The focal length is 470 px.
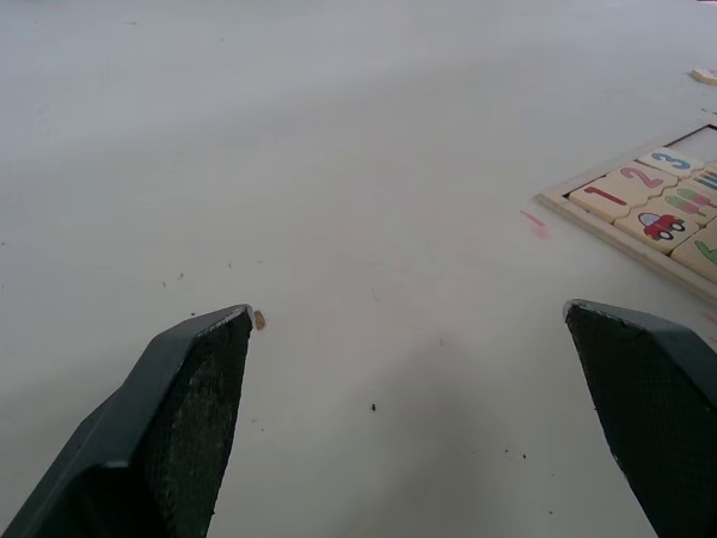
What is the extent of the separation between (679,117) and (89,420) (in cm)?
41.0

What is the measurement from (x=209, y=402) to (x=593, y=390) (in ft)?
0.24

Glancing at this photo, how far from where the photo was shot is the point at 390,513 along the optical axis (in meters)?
0.11

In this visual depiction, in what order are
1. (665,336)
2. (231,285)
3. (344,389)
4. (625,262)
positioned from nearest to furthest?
1. (665,336)
2. (344,389)
3. (231,285)
4. (625,262)

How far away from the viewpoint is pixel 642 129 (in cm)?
31.6

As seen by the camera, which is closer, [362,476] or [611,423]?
[611,423]

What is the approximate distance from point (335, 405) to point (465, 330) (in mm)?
56

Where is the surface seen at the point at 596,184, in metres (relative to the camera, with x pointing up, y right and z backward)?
(0.045, 0.128, -0.248)

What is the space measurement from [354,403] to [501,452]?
43 millimetres

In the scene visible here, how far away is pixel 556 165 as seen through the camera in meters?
0.27

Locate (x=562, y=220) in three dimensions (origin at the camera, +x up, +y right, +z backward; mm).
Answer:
(24, 99, -226)

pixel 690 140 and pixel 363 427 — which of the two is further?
pixel 690 140

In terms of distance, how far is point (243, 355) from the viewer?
3.80 inches

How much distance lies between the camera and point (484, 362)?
0.15 metres

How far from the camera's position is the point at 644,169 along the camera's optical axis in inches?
10.44

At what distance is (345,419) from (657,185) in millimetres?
220

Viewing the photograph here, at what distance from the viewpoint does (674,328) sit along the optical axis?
0.07 metres

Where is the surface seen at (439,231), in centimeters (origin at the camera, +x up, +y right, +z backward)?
(1.7, 3.6, -20.9)

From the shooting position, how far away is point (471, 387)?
5.75 inches

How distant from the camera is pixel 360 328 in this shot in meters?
0.16

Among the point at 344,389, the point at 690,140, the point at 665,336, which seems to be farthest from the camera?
the point at 690,140

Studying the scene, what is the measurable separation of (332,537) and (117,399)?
2.64 inches

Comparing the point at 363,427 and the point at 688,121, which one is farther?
the point at 688,121
